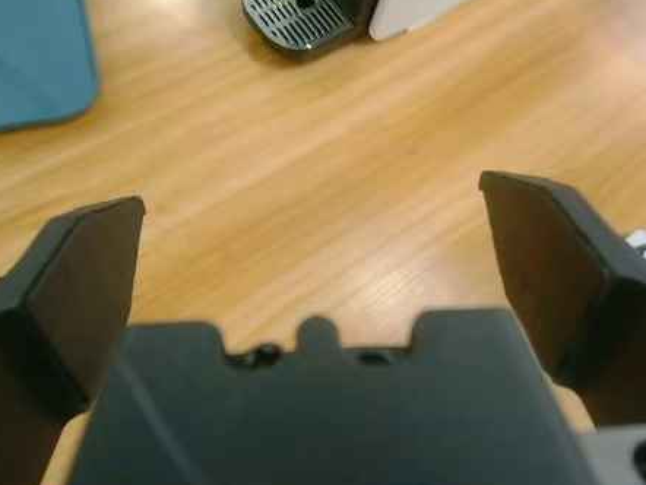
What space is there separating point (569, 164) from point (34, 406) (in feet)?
1.453

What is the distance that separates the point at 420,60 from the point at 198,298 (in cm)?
29.8

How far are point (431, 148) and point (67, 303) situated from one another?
0.348m

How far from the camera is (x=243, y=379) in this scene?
51mm

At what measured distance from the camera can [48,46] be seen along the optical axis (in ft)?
1.109

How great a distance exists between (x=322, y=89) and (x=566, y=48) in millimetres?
269

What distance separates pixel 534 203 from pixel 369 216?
258 mm

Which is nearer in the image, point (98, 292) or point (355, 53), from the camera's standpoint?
point (98, 292)

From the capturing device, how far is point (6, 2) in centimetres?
34.2

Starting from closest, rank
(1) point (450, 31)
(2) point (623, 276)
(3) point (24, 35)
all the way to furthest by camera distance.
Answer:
(2) point (623, 276)
(3) point (24, 35)
(1) point (450, 31)

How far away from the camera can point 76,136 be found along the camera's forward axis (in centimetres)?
32.4

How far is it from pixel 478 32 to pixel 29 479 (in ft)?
1.592

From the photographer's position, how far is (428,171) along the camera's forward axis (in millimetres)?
376

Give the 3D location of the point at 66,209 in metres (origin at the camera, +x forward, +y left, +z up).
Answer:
(0.304, 0.184, 0.024)

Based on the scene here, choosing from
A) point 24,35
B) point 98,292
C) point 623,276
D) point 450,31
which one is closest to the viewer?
point 623,276

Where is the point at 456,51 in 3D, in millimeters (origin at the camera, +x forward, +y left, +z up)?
(421, -130, 185)

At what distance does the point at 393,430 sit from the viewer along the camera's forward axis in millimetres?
47

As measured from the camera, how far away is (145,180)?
0.325 m

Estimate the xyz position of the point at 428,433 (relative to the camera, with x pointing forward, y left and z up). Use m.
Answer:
(0.046, -0.011, -0.020)

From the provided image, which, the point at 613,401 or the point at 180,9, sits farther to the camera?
the point at 180,9

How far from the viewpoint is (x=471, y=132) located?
39.7 centimetres

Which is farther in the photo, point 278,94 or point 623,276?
point 278,94

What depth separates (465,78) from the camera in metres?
0.414
